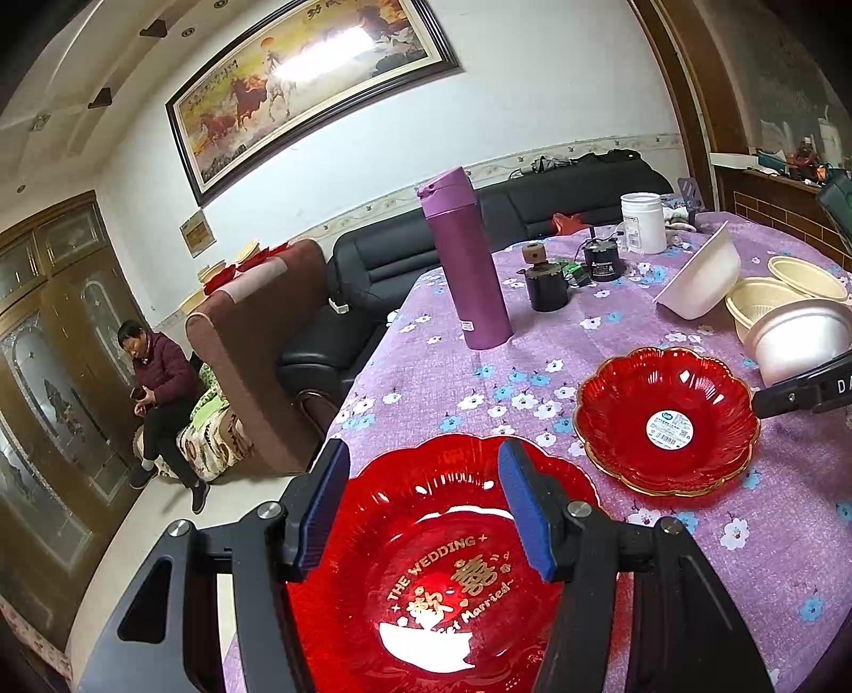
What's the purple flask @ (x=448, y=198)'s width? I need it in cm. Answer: roughly 6.0 cm
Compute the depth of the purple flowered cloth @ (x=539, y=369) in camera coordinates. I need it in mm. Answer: Somewhere near 346 mm.
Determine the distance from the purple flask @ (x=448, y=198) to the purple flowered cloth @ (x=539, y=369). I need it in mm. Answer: About 218 mm, straight-line.
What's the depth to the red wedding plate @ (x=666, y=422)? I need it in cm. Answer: Close to 21.8 cm.
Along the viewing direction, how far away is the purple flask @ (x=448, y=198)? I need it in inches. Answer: About 13.4 in.
